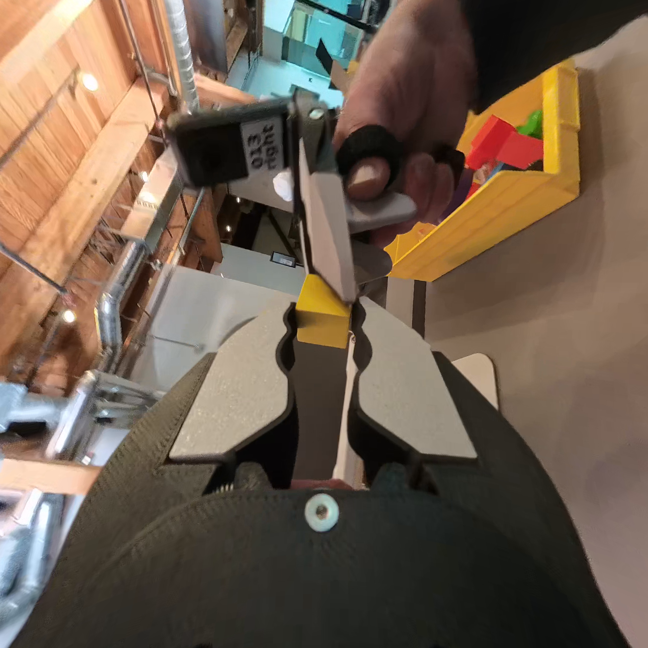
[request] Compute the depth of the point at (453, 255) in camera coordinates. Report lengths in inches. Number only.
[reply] 16.6
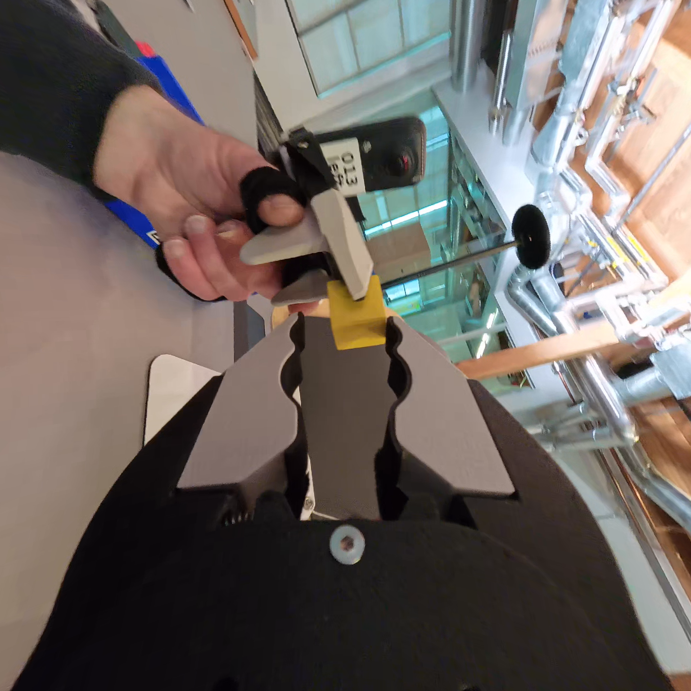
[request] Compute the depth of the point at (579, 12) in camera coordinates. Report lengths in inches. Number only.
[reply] 82.3
